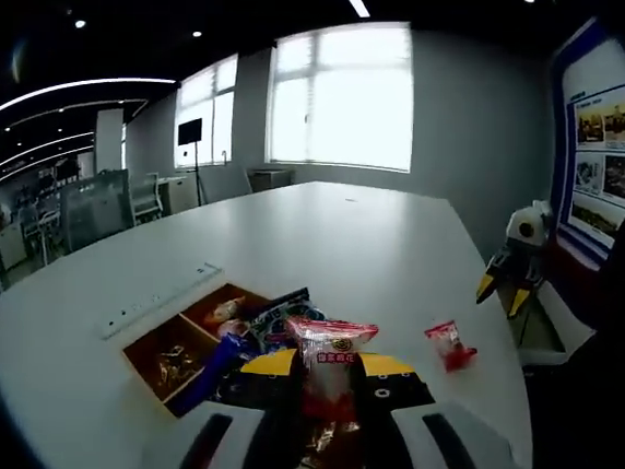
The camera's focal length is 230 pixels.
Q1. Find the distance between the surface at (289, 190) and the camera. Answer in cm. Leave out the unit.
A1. 146.1

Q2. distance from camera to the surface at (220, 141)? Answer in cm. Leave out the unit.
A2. 305.3

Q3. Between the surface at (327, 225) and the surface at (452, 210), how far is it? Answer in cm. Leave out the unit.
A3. 84.0

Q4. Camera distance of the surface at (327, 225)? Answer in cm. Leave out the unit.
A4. 75.9

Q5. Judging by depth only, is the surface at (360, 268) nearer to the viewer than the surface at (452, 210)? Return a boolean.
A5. true

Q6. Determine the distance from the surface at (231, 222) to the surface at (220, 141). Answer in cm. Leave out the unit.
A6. 287.5

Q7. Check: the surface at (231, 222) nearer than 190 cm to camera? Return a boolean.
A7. true

